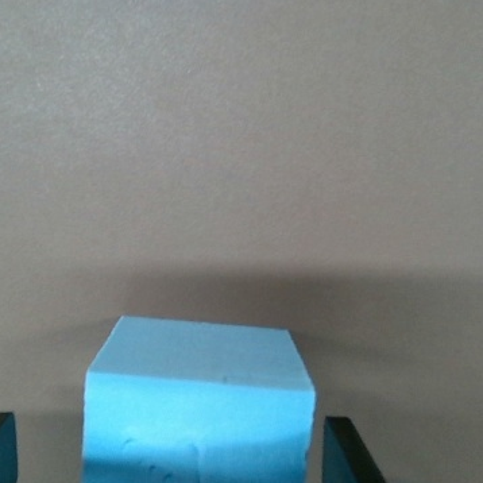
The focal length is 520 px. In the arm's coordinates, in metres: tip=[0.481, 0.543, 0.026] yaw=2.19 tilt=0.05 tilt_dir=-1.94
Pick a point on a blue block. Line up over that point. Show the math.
Blue block: pixel (200, 409)
Where the gripper would land: (174, 426)
Gap right in the image ≈ 0.010 m
Gap up in the image ≈ 0.021 m
Image right, in the arm's axes = (cos(yaw), sin(yaw)) = (cos(2.19), sin(2.19)) = (-0.580, 0.814)
Image up, in the arm's axes = (-sin(yaw), cos(yaw)) = (-0.814, -0.580)
Move = gap right * image right + gap up * image up = 0.010 * (-0.580, 0.814) + 0.021 * (-0.814, -0.580) = (-0.023, -0.004) m
Target = tip + move = (0.481, 0.543) + (-0.023, -0.004) = (0.458, 0.539) m
Length of the move = sqrt((-0.023)^2 + (-0.004)^2) = 0.023 m
Already lined up (within 0.02 m)? 0.023 >= 0.02, so no
